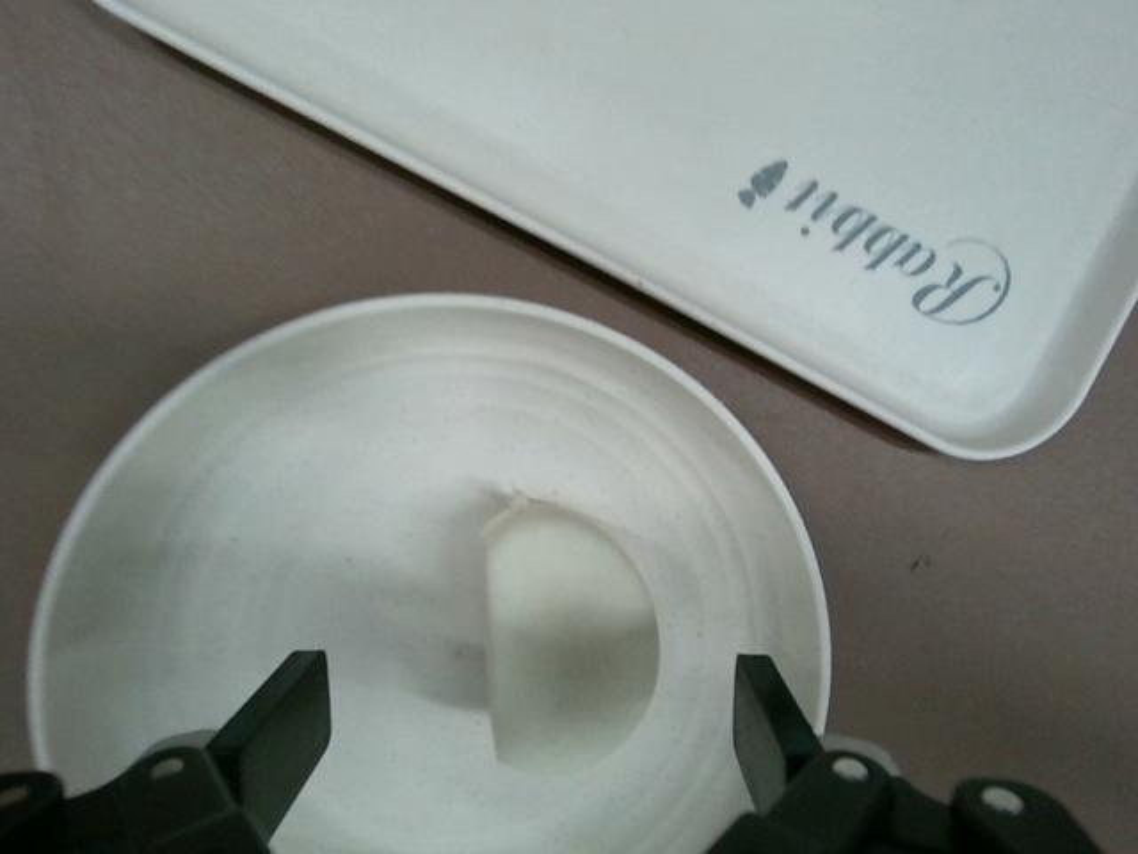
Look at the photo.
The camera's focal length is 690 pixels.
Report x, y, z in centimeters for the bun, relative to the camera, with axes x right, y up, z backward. (-0.1, -4.9, -17.1)
